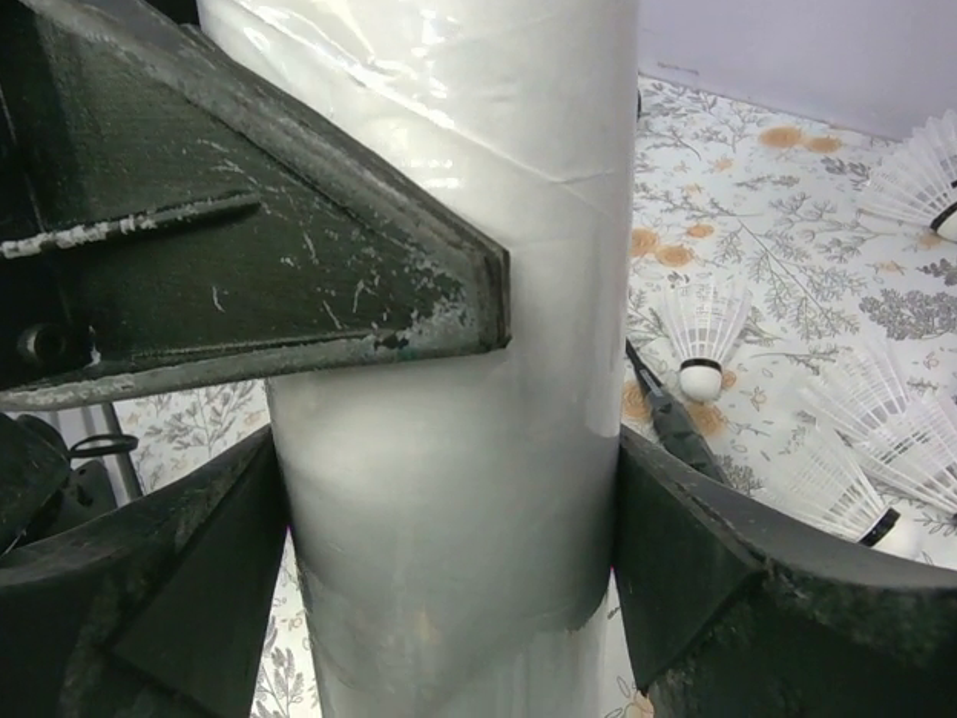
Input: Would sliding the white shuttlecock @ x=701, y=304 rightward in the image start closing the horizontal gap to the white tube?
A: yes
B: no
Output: B
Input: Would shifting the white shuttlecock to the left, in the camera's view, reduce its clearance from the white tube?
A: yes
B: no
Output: A
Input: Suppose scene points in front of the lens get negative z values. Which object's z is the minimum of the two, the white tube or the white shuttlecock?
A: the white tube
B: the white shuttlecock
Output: B
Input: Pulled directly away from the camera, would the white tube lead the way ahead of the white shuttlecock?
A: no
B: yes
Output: A
